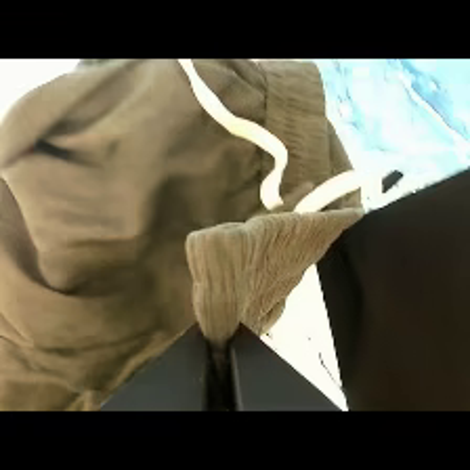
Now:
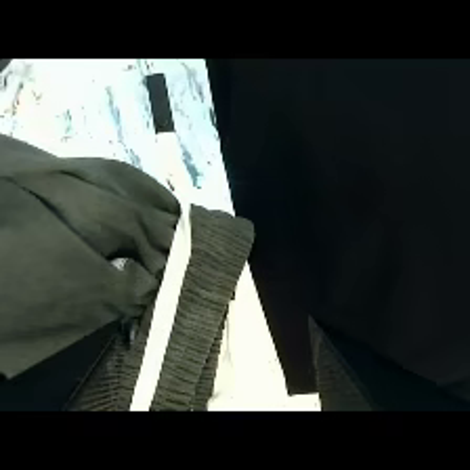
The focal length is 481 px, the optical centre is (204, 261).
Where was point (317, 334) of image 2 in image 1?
on the gripper
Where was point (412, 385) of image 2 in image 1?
on the gripper
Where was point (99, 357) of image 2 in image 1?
on the gripper
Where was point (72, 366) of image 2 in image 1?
on the gripper
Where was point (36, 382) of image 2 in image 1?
on the gripper
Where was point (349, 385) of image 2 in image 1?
on the gripper
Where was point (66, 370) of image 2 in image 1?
on the gripper
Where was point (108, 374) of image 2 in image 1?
on the gripper
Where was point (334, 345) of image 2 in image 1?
on the gripper
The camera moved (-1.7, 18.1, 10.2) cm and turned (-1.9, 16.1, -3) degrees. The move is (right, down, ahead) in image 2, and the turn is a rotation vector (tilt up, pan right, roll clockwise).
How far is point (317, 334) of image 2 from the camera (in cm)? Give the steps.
Match in image 1: it moves with the camera, so can't triangulate
Depth by eye ≈ 15.3 cm
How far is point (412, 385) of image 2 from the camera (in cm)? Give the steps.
Match in image 1: it moves with the camera, so can't triangulate
Depth by eye ≈ 11.4 cm
